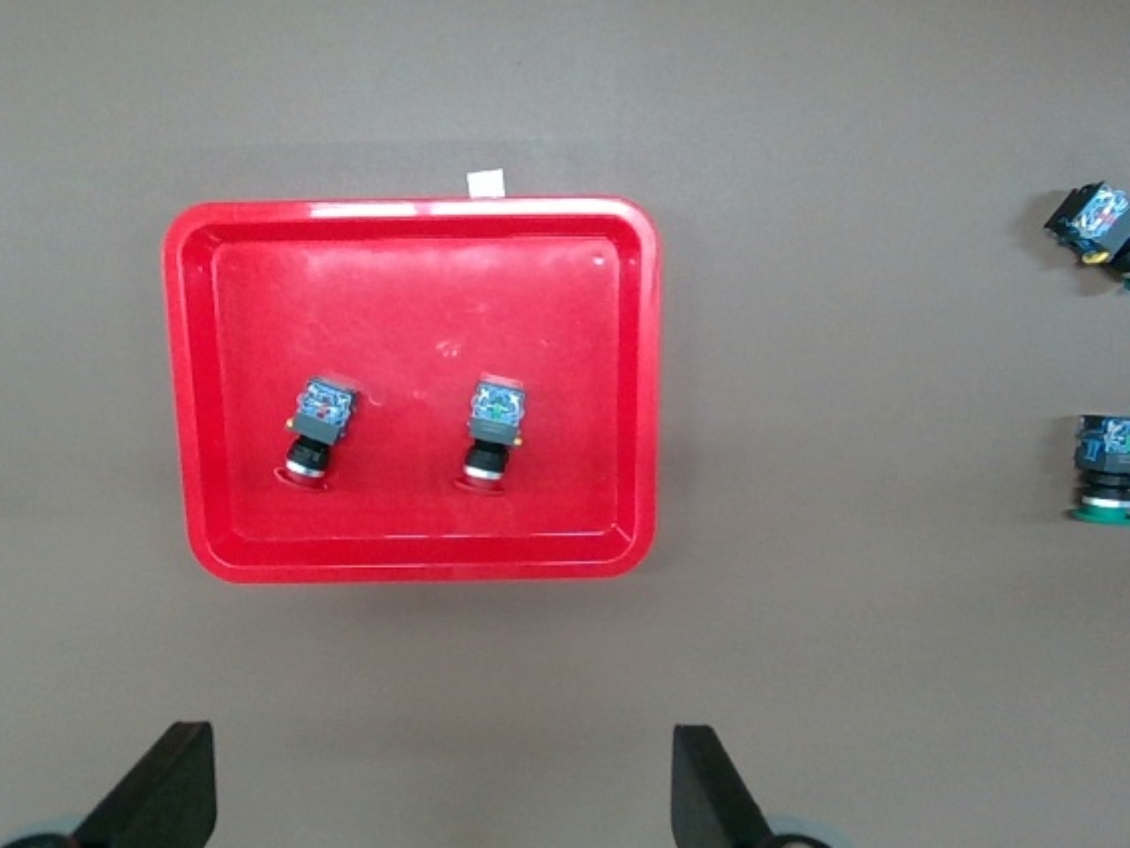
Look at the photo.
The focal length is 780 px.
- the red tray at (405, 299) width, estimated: 13 inches.
